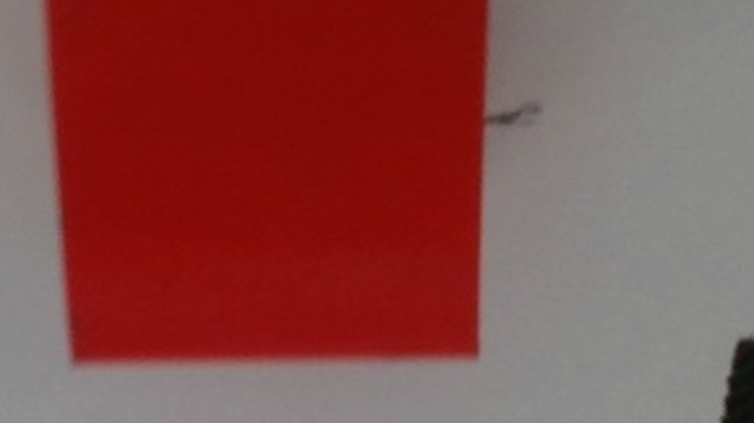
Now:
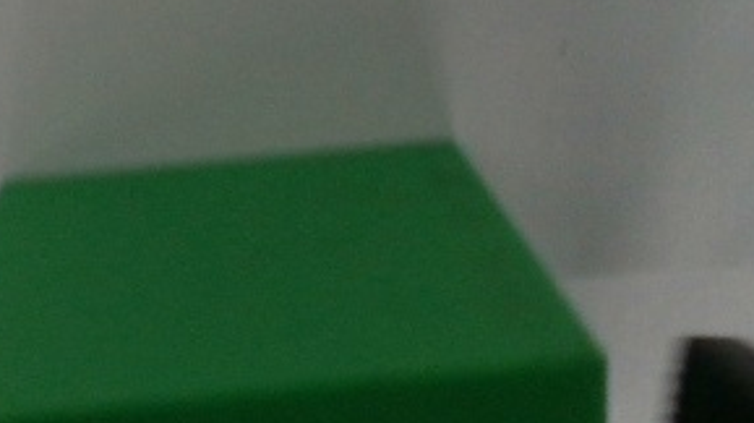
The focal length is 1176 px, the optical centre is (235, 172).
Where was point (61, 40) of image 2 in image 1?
out of view
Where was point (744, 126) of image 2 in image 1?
out of view
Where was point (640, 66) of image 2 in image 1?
out of view
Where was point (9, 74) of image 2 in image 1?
out of view
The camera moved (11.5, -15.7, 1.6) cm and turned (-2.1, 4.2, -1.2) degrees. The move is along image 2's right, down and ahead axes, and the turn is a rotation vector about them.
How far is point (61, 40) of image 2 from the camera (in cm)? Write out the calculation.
In image 1: out of view, so can't triangulate
Depth by eye ≈ 12.4 cm
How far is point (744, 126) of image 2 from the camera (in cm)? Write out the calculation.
In image 1: out of view, so can't triangulate
Depth by eye ≈ 13.0 cm
